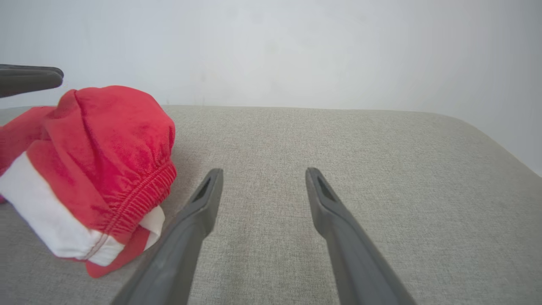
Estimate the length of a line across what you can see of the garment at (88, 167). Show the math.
True size ≈ 14.0 cm
Edges: (88, 87), (88, 273)
Size in pixels = 273 - 87 = 186 px
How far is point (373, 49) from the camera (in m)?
0.45
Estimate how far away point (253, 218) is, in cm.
18.0
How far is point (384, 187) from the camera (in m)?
0.21
